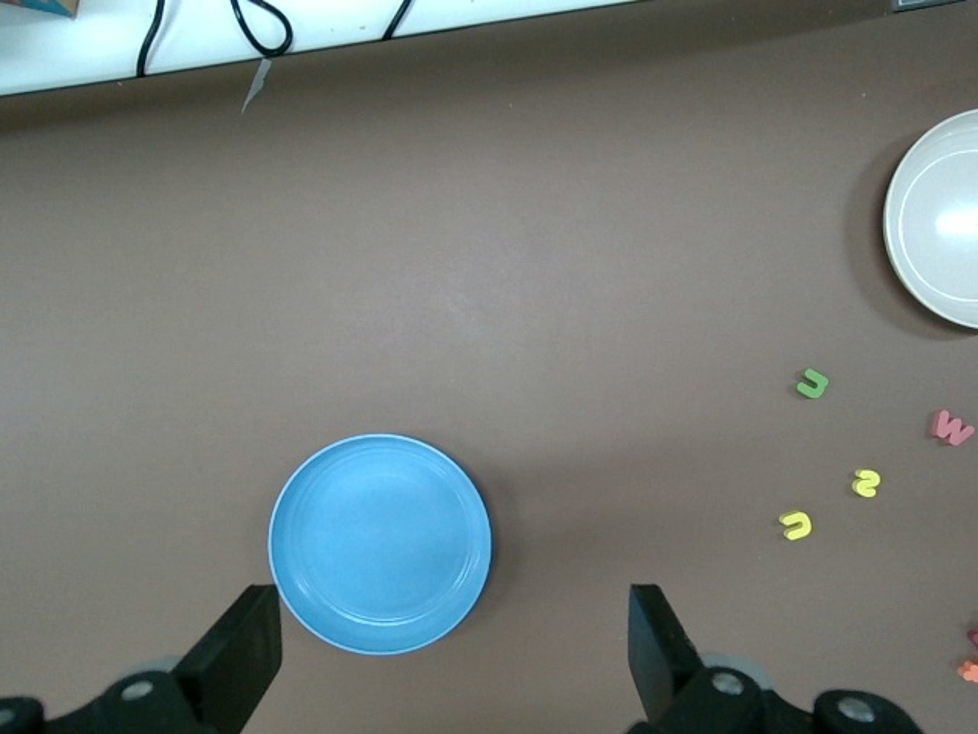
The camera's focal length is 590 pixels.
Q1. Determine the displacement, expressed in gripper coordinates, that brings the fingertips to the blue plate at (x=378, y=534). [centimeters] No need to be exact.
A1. Move 10 cm to the left, 12 cm down and 37 cm forward.

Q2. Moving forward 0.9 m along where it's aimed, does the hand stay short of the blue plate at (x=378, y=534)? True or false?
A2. False

